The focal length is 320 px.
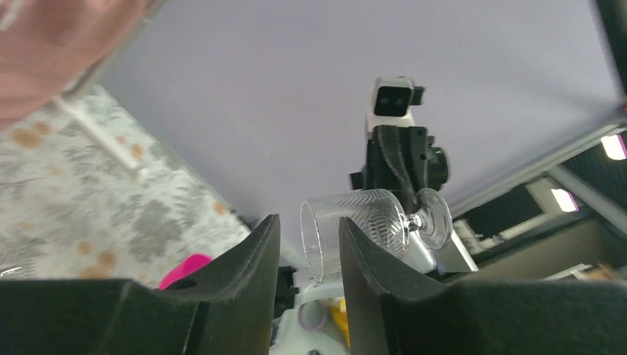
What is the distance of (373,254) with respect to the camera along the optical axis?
0.319 feet

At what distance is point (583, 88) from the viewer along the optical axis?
2.456 feet

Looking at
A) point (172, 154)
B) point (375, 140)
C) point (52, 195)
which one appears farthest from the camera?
point (172, 154)

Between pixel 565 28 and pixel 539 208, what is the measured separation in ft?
1.633

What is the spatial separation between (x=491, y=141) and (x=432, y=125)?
165 mm

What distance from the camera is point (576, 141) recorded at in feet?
2.572

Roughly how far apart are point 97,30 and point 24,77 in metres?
0.126

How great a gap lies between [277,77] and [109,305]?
0.795m

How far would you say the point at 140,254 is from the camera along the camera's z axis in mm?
581

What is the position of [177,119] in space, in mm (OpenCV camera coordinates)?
(-364, -163, 838)

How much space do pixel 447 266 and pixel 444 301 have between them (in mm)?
1315

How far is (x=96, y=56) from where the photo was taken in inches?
18.27

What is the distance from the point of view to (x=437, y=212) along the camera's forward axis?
0.919 ft

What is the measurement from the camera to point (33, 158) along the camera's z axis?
519mm

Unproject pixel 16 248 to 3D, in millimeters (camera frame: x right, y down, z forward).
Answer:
(-413, 93, 435)

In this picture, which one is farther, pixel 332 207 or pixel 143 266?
pixel 143 266

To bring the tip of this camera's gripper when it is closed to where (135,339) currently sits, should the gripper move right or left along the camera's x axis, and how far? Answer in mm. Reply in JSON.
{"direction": "left", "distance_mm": 18}

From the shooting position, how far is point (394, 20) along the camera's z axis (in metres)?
0.708

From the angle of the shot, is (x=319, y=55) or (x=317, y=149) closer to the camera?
(x=319, y=55)

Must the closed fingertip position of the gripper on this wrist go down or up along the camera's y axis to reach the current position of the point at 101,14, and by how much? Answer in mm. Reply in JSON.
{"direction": "up", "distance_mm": 226}

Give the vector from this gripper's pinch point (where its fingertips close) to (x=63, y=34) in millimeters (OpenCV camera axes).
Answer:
(-316, -204, 248)

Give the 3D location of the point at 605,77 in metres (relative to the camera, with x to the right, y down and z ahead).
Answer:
(0.679, -0.242, 0.735)

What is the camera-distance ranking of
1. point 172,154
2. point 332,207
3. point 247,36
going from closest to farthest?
point 332,207 < point 247,36 < point 172,154

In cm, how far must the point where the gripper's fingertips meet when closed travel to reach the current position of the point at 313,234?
9.8

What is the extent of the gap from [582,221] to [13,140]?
5524mm

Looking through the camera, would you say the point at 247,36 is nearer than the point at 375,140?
No

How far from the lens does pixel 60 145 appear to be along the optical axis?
0.571m
